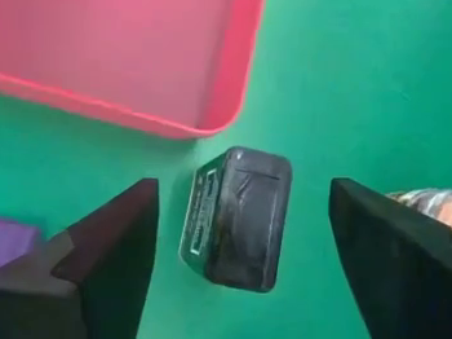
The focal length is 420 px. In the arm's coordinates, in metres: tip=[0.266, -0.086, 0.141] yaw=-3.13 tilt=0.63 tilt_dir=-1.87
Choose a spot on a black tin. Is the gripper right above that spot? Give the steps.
Black tin: pixel (235, 218)
Going straight down, the gripper lands at: (172, 213)
Error right in the picture: about 0.017 m
Error up in the picture: about -0.004 m
Picture right, in the arm's axes = (cos(yaw), sin(yaw)) = (cos(-3.13), sin(-3.13)) = (-1.000, -0.012)
Picture up, in the arm's axes = (-sin(yaw), cos(yaw)) = (0.012, -1.000)
Move = error right * picture right + error up * picture up = 0.017 * (-1.000, -0.012) + (-0.004) * (0.012, -1.000) = (-0.017, 0.004) m
New position = tip + move = (0.266, -0.086) + (-0.017, 0.004) = (0.249, -0.082) m
Distance to move = sqrt((-0.017)^2 + 0.004^2) = 0.017 m
Lined up (within 0.02 m)? 0.017 < 0.02, so yes
